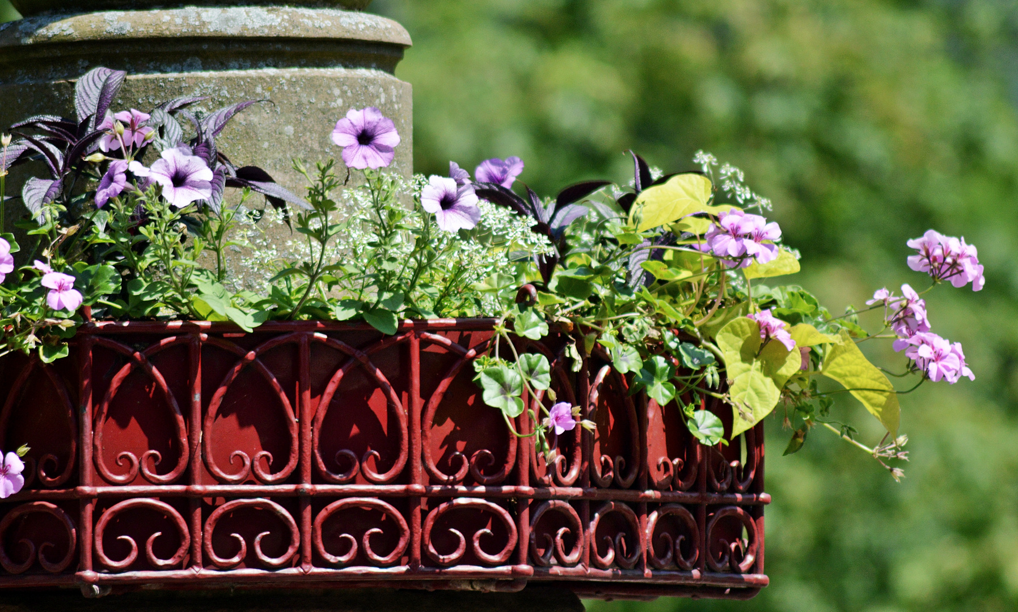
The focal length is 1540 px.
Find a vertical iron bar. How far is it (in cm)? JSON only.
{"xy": [414, 450], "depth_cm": 134.7}
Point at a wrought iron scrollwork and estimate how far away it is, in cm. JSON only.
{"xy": [367, 535], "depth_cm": 134.6}
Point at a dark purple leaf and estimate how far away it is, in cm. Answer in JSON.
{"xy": [265, 186], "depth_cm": 143.8}
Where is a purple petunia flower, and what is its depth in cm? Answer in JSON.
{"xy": [178, 176], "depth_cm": 135.5}
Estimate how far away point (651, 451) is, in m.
1.446
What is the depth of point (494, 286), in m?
1.436
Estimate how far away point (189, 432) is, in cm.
133.3
